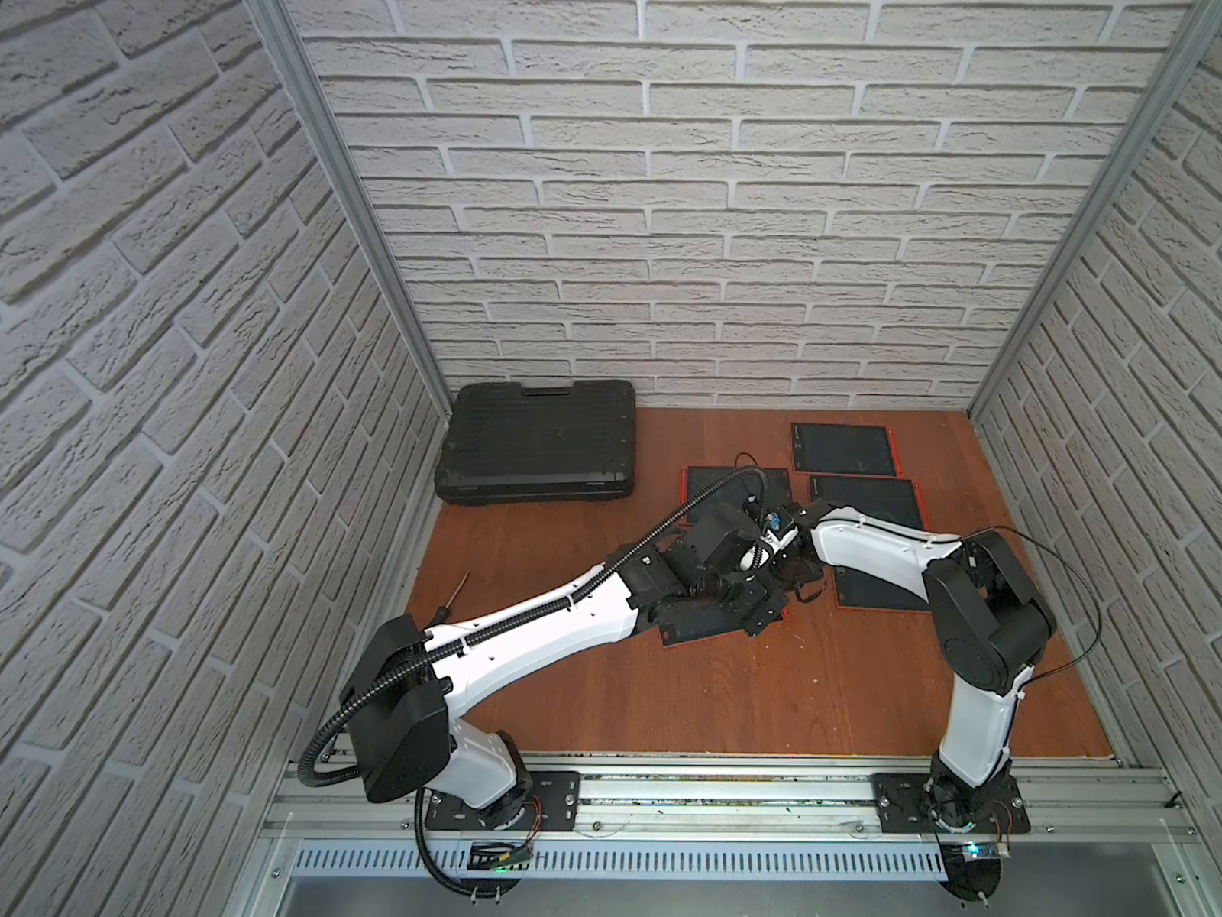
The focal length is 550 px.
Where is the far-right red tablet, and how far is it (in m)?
(845, 448), 1.161 m
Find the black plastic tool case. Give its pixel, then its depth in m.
(502, 442), 1.069 m
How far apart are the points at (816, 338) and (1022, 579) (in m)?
0.707
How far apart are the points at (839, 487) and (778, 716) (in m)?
0.456
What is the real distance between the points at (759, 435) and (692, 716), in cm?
59.0
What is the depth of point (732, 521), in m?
0.585
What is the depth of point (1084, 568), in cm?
93.6
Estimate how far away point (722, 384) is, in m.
1.226
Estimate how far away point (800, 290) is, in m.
1.047
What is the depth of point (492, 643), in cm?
45.3
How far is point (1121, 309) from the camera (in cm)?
85.8
